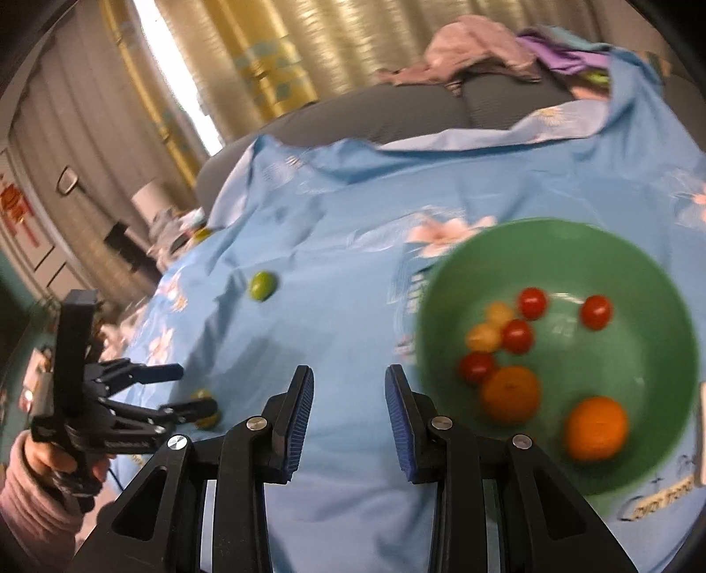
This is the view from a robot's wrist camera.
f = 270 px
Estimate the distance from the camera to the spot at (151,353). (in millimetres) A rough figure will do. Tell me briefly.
Around 381 mm.

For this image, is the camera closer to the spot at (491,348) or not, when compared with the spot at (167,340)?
yes

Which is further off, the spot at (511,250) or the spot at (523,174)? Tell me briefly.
Looks like the spot at (523,174).

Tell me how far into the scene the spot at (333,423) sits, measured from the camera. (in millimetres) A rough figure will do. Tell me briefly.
About 205 mm from the camera.

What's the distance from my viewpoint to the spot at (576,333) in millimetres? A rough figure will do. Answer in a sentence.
It's 168 mm away.

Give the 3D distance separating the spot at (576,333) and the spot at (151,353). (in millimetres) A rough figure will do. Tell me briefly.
About 585 mm apart.

